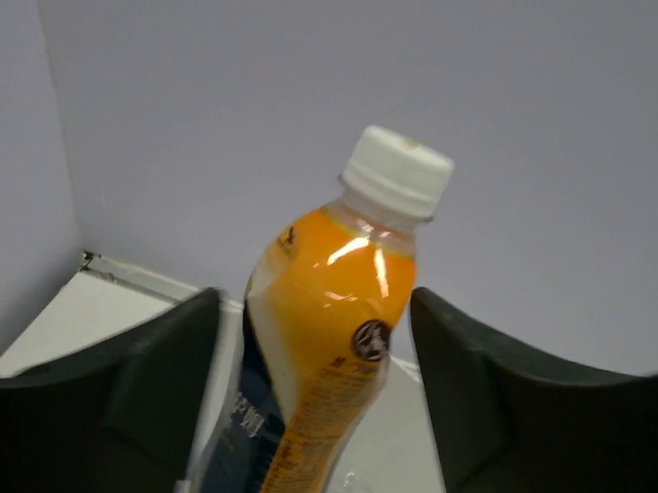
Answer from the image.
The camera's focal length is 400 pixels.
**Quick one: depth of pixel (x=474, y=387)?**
approximately 8.7 centimetres

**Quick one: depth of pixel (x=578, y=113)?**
approximately 34.0 centimetres

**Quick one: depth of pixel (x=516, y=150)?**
approximately 37.0 centimetres

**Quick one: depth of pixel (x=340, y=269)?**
approximately 12.3 centimetres

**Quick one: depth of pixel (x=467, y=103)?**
approximately 35.0 centimetres

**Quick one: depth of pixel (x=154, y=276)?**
approximately 59.1 centimetres

